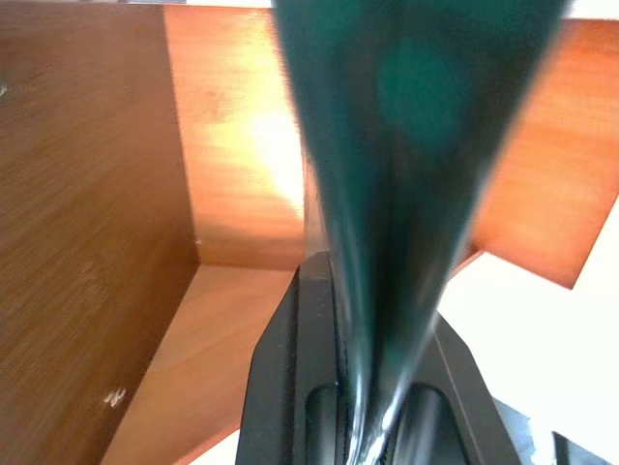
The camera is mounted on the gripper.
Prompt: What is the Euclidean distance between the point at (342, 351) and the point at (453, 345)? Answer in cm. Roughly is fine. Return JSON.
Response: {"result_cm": 2}

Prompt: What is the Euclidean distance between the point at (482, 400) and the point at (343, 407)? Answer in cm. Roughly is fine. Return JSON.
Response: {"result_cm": 2}

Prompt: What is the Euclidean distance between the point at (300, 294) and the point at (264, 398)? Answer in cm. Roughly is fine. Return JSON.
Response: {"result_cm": 2}

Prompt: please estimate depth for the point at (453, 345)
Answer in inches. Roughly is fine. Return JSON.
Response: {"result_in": 3}

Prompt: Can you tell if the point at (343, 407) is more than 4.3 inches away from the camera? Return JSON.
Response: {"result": false}

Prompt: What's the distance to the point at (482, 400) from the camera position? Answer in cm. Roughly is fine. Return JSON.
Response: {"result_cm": 6}

